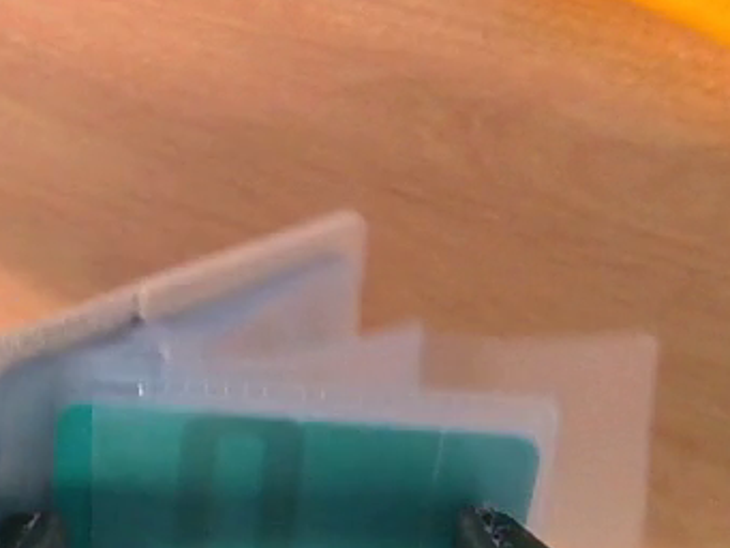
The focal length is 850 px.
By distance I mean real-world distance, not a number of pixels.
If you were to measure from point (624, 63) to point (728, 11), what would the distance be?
46mm

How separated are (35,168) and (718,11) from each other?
27.8 centimetres

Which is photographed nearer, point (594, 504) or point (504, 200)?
point (594, 504)

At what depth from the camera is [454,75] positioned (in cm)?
33.1

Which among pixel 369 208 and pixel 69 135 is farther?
pixel 69 135

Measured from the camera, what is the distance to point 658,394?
0.908 ft

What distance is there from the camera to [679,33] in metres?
0.315

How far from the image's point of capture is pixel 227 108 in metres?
0.354

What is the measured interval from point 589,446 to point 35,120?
27.7 cm

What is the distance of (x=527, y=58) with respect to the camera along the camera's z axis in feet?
1.070

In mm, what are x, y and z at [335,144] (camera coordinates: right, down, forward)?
(-12, -51, 335)

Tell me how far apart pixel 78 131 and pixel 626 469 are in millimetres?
264

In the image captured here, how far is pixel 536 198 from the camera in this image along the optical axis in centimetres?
30.7

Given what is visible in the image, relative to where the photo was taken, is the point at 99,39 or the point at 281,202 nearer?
the point at 281,202

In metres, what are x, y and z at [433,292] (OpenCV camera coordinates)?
(0.024, 0.006, 0.305)

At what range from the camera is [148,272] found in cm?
33.6

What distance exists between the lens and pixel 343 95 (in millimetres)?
341

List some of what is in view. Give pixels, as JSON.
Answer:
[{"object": "holder", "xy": [217, 300]}]
